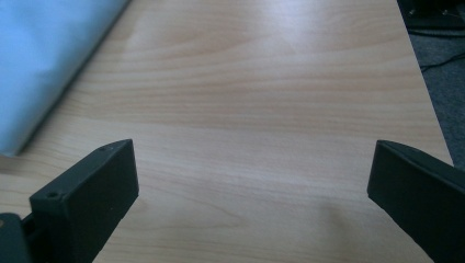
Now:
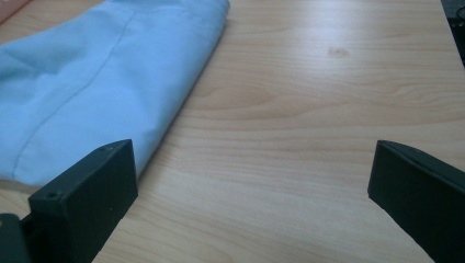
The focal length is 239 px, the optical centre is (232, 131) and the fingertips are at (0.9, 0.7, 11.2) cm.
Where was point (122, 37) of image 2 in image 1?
out of view
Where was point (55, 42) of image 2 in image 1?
out of view
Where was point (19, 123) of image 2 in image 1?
out of view
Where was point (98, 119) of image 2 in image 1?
out of view
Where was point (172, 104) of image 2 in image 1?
[77, 45]
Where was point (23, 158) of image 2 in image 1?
out of view
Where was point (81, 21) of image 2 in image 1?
out of view
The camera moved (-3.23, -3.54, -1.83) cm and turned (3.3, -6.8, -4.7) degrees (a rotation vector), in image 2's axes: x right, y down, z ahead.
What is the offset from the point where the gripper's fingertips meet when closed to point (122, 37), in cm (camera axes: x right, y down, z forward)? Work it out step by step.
In image 1: out of view, so can't triangulate
Estimated depth: about 24.0 cm
Right of the camera = (x - centre x) * depth / focal length = (122 - 232) * 24.0 / 239 = -11.0 cm
Down from the camera = (y - centre y) * depth / focal length = (37 - 131) * 24.0 / 239 = -9.4 cm
From the fingertips = (right, down, depth) - fingertips = (-11.0, -9.4, 24.0) - (0.9, 0.7, 11.2) = (-11.9, -10.1, 12.8) cm
Would the fingertips close on that exact spot? no
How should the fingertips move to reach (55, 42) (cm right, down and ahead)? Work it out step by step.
In image 1: out of view, so can't triangulate
Estimated depth: about 22.2 cm
Right of the camera: about -16.6 cm
Down from the camera: about -8.4 cm
From the fingertips = (right, down, depth) - fingertips = (-16.6, -8.4, 22.2) - (0.9, 0.7, 11.2) = (-17.5, -9.1, 11.0) cm
Would the fingertips close on that exact spot? no
